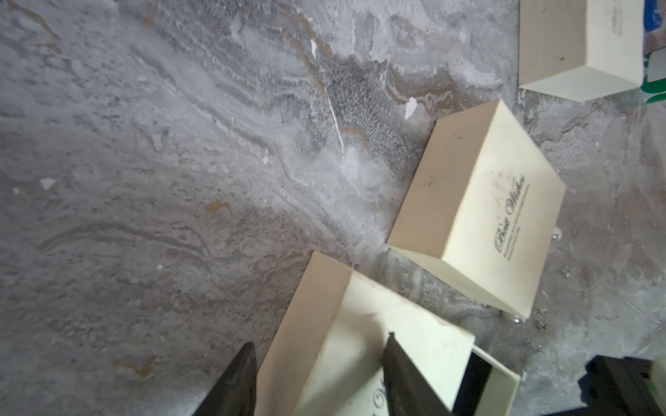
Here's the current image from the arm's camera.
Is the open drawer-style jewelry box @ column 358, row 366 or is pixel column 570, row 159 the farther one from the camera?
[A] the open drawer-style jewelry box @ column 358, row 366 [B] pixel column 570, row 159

B

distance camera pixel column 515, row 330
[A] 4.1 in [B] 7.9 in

B

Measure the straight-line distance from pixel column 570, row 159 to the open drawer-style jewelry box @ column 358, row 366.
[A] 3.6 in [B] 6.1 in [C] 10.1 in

C

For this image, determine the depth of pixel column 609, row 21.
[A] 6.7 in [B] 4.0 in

A

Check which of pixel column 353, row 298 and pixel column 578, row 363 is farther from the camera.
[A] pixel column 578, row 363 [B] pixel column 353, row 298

A

